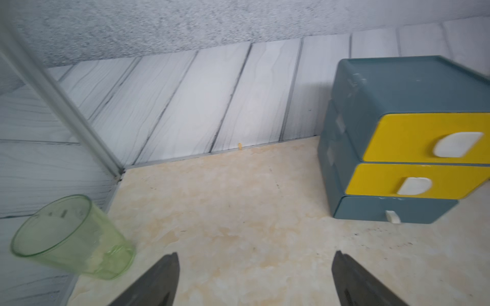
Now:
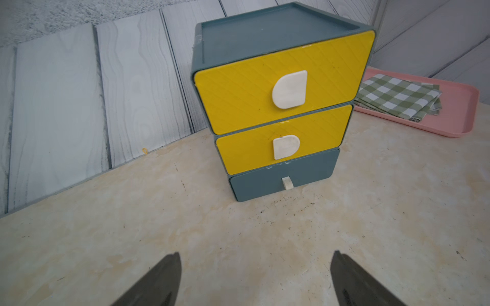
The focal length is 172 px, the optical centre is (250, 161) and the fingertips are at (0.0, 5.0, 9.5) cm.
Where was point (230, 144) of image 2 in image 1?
[367, 171]
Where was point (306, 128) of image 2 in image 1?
[441, 176]
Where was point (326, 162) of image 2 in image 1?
[438, 210]
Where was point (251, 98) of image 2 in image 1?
[413, 141]
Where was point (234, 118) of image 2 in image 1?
[386, 152]
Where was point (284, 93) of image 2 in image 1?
[448, 145]
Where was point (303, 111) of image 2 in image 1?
[450, 161]
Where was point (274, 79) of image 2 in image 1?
[445, 132]
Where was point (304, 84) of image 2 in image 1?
[472, 142]
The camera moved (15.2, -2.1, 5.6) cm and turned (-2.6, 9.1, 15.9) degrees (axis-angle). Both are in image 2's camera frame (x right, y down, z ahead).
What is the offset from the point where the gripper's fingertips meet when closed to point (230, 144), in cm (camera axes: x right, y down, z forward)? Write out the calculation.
In image 1: (367, 171)
Lens distortion: small
Corrected for the turn = (367, 171) rotated by (2.6, -9.1, -15.9) degrees = (329, 137)
Disparity in x = 329 - 230 = 99 px
Pixels from centre = 329 - 250 = 79 px
Depth = (focal length × move right - pixels from centre × move ahead) / disparity = (172 × 15.2 - 79 × 5.6) / 99 = (2614.4 - 442.4) / 99 = 2172 / 99 = 21.9 cm
Right of the camera ≈ -2.5 cm
Down from the camera ≈ -2.0 cm
From the fingertips = (right, down, depth) - fingertips = (-2.5, -2.0, 21.9) - (0.0, 5.0, 9.5) = (-2.5, -7.0, 12.4) cm
Is that point where the fingertips would close? no
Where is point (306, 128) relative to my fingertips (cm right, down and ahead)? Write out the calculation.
In image 1: (441, 176)
Lens distortion: small
Corrected for the turn = (441, 176) rotated by (2.6, -9.1, -15.9) degrees = (386, 125)
Disparity in x = 386 - 306 = 80 px
Pixels from centre = 386 - 250 = 136 px
Depth = (focal length × move right - pixels from centre × move ahead) / disparity = (172 × 15.2 - 136 × 5.6) / 80 = (2614.4 - 761.6) / 80 = 1852.8 / 80 = 23.2 cm
Right of the camera ≈ 7.6 cm
Down from the camera ≈ -4.1 cm
From the fingertips = (right, down, depth) - fingertips = (7.6, -4.1, 23.2) - (0.0, 5.0, 9.5) = (7.6, -9.1, 13.7) cm
Is that point where the fingertips would close? no
